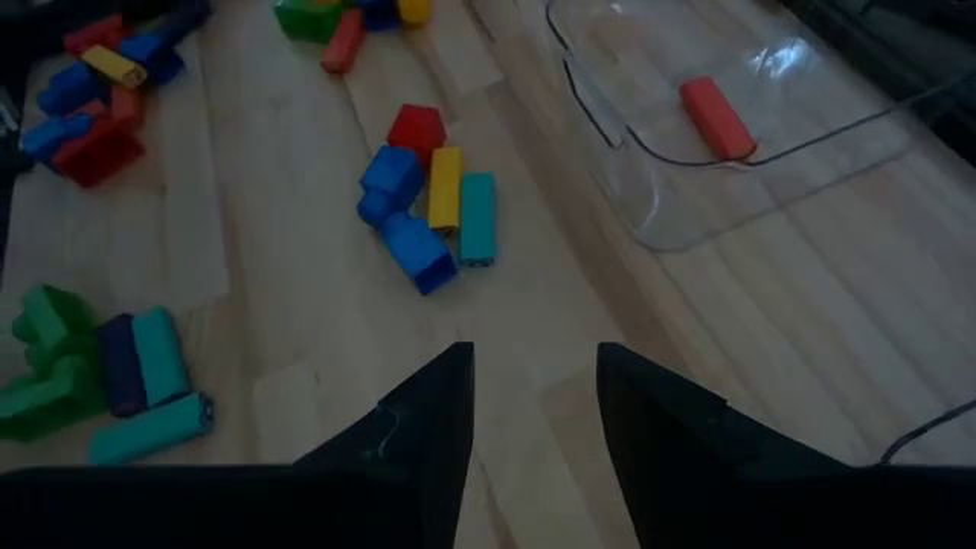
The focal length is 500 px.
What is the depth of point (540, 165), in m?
0.393
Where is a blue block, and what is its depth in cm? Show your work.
Pixel: (415, 244)
Opposite edges: (393, 214), (443, 284)
Size in the image = √((443 − 393)² + (284 − 214)²) = 86 px
Real size ≈ 6.1 cm
Distance from the camera = focal length × real size / size in the image = 500 × 6.1 / 86 = 35.5 cm
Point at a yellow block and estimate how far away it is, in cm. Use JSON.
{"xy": [107, 61], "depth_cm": 49.4}
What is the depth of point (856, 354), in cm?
29.4
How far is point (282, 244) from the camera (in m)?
0.395
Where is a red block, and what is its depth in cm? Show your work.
Pixel: (418, 134)
Opposite edges: (396, 121), (442, 145)
Size in the image = √((442 − 396)² + (145 − 121)²) = 52 px
Real size ≈ 4.0 cm
Distance from the camera = focal length × real size / size in the image = 500 × 4.0 / 52 = 38.5 cm
